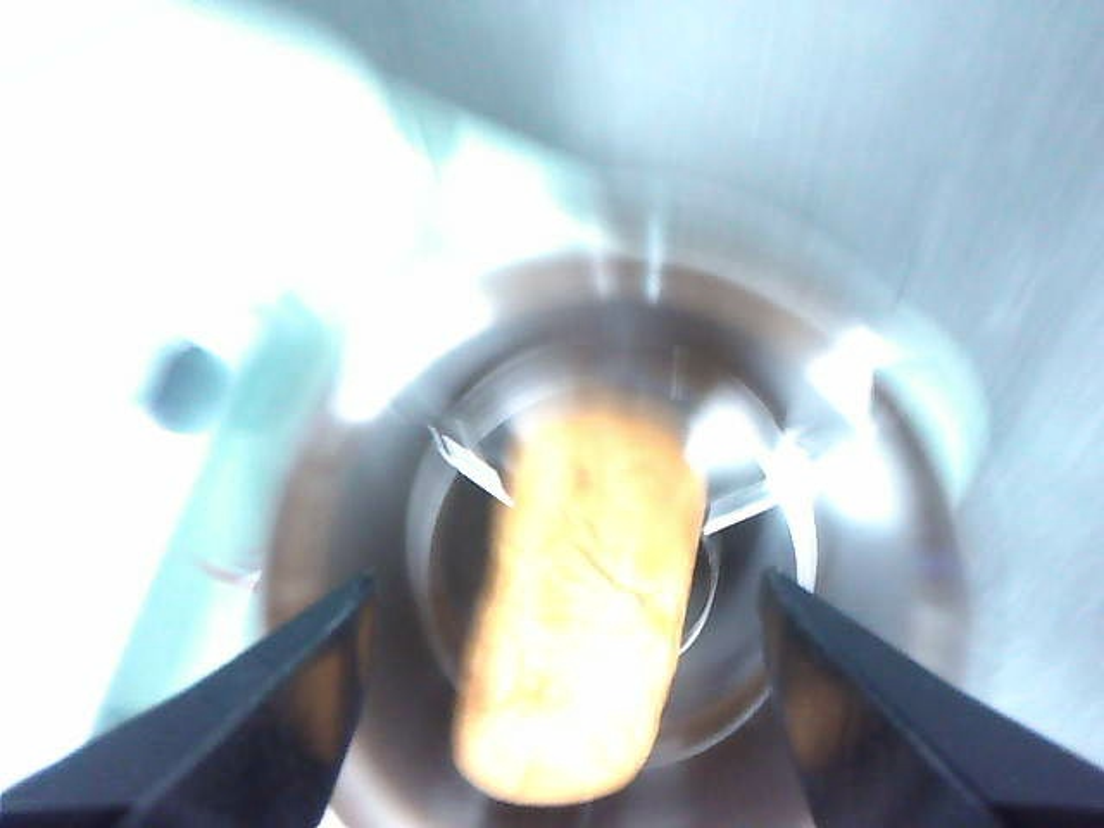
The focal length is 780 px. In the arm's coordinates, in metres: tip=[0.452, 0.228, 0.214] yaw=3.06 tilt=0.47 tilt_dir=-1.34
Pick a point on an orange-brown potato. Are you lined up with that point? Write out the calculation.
Orange-brown potato: pixel (580, 595)
Going straight down, the gripper lands at: (600, 565)
Gap right in the picture ≈ -0.004 m
Gap up in the picture ≈ -0.006 m
Picture right, in the arm's axes = (cos(yaw), sin(yaw)) = (cos(3.06), sin(3.06)) = (-0.997, 0.082)
Picture up, in the arm's axes = (-sin(yaw), cos(yaw)) = (-0.082, -0.997)
Move = gap right × picture right + gap up × picture up = -0.004 × (-0.997, 0.082) + (-0.006) × (-0.082, -0.997) = (0.004, 0.006) m
Goal = tip + move = (0.452, 0.228) + (0.004, 0.006) = (0.456, 0.234) m
Length of the move = √(0.004² + 0.006²) = 0.007 m
Lined up (within 0.02 m)? 0.007 < 0.02, so yes
